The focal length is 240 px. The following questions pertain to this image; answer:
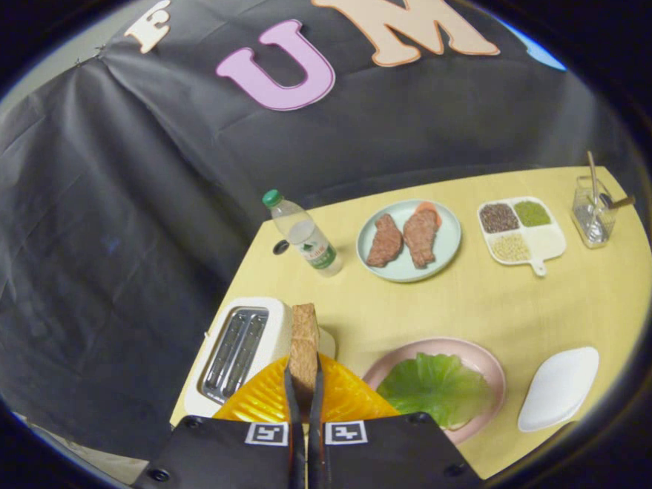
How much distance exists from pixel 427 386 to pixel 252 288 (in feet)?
1.613

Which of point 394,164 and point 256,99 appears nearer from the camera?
point 256,99

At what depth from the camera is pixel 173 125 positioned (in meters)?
0.580

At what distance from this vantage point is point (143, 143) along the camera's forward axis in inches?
22.24

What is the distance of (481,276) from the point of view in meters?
0.326

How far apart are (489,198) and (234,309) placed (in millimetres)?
536

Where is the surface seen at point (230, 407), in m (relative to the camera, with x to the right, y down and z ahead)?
(-0.038, 0.076, 0.073)

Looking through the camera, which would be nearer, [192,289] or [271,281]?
[271,281]

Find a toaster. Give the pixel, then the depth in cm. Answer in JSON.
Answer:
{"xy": [239, 349], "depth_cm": 25.6}

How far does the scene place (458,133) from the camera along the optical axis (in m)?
0.451

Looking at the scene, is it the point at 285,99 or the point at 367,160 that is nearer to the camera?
the point at 285,99

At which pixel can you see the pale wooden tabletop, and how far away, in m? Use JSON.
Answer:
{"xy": [494, 311], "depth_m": 0.276}

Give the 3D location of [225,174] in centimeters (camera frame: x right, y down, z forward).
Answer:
(-33.5, -28.0, 74.3)

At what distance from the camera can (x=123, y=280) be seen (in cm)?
53.7

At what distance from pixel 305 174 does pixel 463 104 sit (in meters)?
0.499

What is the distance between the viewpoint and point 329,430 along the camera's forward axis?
2.28 inches

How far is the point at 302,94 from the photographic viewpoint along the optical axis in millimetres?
471

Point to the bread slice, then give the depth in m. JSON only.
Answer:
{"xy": [305, 352], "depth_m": 0.117}

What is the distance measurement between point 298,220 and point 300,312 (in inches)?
11.38

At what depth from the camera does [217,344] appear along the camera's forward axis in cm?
27.6

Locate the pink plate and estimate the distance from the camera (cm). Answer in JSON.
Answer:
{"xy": [489, 364], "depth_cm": 21.5}

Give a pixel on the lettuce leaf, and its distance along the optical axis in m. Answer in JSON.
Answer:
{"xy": [433, 386], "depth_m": 0.231}
